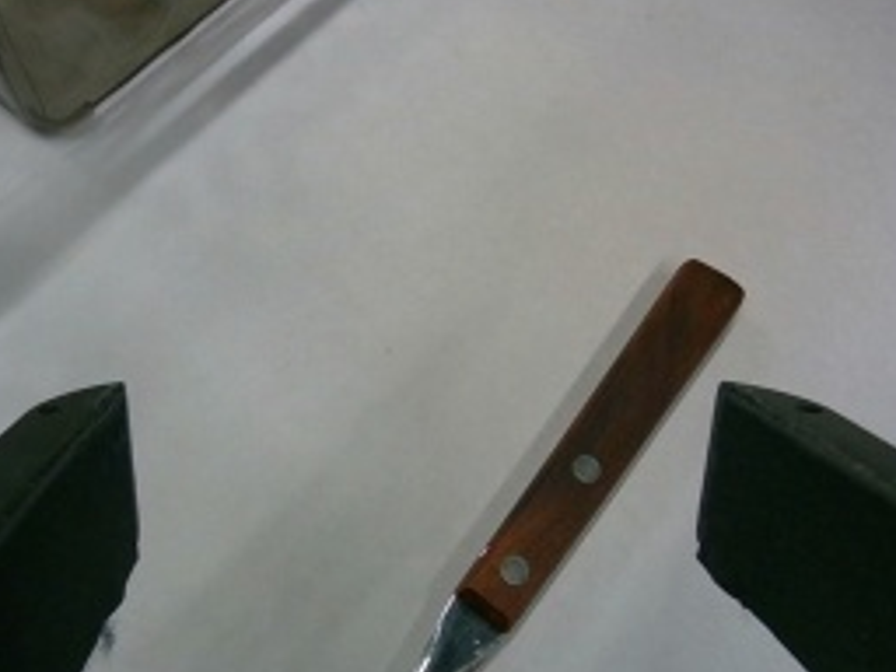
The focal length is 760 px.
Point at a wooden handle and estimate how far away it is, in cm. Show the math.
Location: (677, 334)
Edges: (571, 423), (628, 463)
Size in the image = sqrt((628 - 571)**2 + (463 - 423)**2) = 70 px
Actual size ~ 1.5 cm
Distance = focal length * actual size / size in the image = 760 * 1.5 / 70 = 16.3 cm
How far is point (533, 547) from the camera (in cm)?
15.5
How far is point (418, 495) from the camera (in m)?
0.166
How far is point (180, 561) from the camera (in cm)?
15.9
